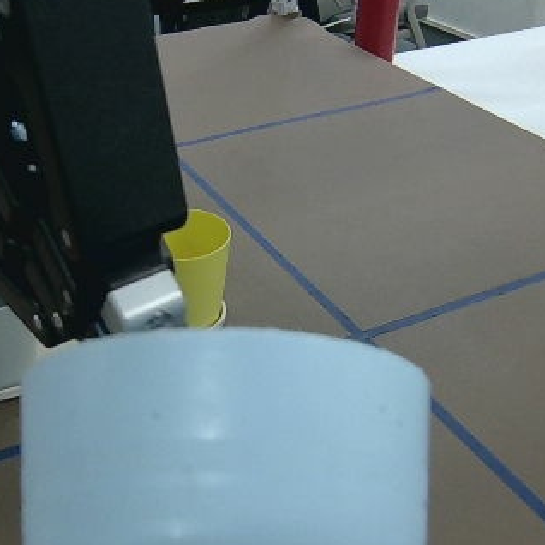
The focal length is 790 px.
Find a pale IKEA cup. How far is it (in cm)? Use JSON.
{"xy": [225, 479], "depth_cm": 13.3}
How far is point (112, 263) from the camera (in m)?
0.197
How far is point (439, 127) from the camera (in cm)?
95.7
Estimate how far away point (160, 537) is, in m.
0.132
